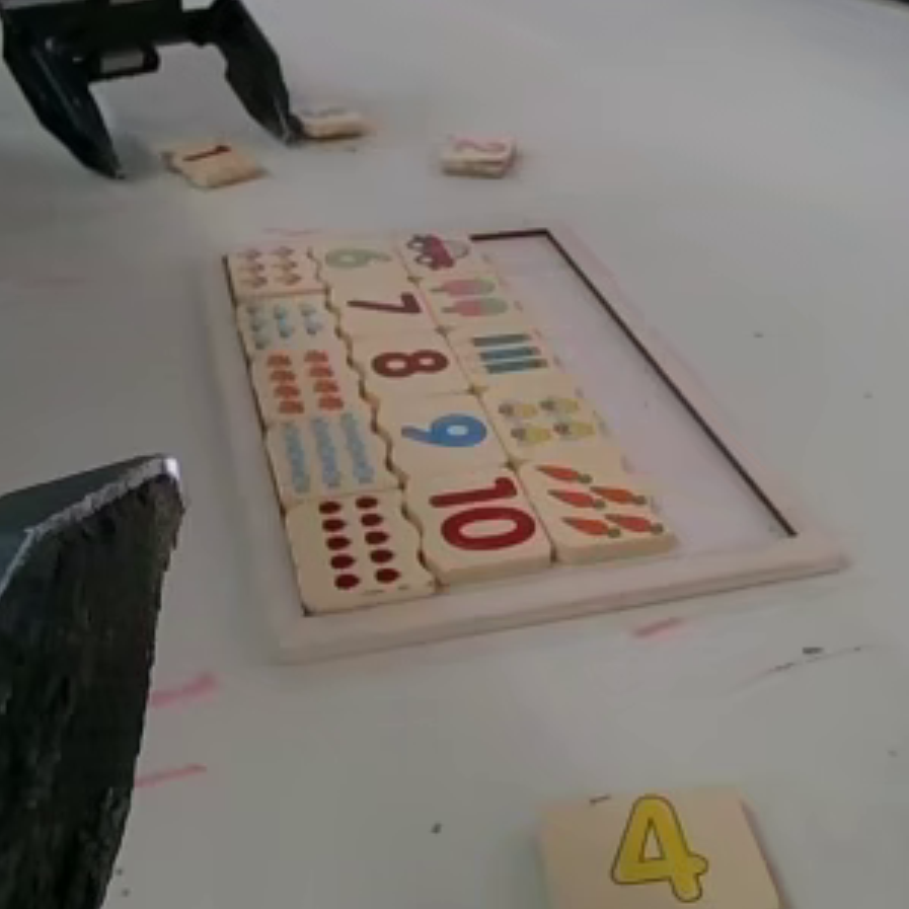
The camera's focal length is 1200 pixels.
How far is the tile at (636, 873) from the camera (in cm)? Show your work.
Real size ≈ 3.6 cm
Opposite edges: (548, 886), (762, 855)
Size in pixels = √((762 - 548)² + (886 - 855)²) = 216 px
Distance = focal length · real size / size in pixels = 1200 · 3.6 / 216 = 20.0 cm
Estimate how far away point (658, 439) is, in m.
0.310
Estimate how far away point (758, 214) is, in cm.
44.4
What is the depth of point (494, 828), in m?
0.206
